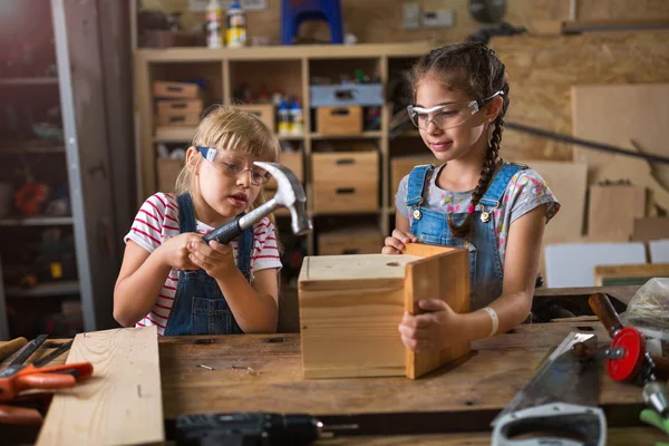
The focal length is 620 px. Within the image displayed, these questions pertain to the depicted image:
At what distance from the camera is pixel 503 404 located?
3.66 feet

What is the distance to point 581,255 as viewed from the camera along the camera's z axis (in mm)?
4035

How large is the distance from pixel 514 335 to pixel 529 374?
23 centimetres

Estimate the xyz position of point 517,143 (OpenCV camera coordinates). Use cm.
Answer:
(125, -54, 425)

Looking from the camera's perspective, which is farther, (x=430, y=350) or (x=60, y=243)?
(x=60, y=243)

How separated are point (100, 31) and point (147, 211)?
9.19 ft

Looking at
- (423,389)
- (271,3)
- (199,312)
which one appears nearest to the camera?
(423,389)

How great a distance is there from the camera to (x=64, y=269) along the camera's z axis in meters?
4.11

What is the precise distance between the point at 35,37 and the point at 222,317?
318 centimetres

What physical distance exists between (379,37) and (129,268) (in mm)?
3593

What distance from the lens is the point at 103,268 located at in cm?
395

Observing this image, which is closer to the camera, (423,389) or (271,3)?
(423,389)

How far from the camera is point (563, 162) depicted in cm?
425

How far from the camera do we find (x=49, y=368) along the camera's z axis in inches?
46.7

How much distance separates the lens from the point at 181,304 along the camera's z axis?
175 cm

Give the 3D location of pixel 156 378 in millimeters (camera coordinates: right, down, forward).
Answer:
(-334, 292, 1171)

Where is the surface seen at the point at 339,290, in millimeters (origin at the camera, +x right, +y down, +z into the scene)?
(10, 130, 1205)

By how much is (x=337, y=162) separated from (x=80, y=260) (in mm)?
1784

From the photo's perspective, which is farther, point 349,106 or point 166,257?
point 349,106

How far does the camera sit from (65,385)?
3.71 feet

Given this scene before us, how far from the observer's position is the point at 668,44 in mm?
4184

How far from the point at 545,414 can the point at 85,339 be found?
99 cm

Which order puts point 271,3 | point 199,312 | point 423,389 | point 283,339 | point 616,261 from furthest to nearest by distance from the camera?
point 271,3 > point 616,261 > point 199,312 > point 283,339 > point 423,389
